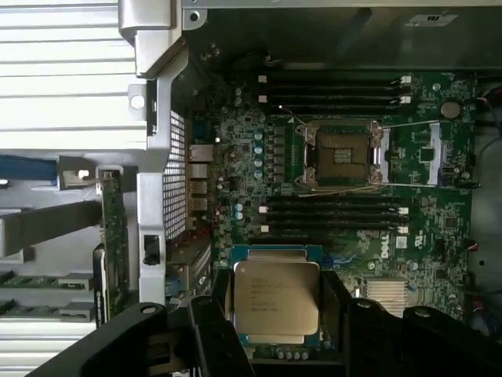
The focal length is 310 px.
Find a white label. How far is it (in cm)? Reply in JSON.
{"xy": [420, 20], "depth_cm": 20.9}
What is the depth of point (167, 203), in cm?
22.3
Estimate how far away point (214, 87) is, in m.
0.341
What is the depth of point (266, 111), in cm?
33.9
